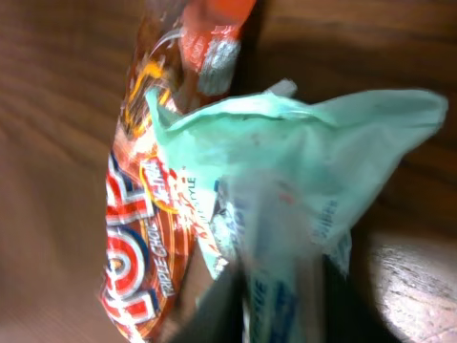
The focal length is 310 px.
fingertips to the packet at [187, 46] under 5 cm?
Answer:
No.
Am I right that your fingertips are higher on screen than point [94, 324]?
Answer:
Yes.
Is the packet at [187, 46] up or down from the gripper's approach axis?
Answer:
Up.
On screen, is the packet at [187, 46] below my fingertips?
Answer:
No.
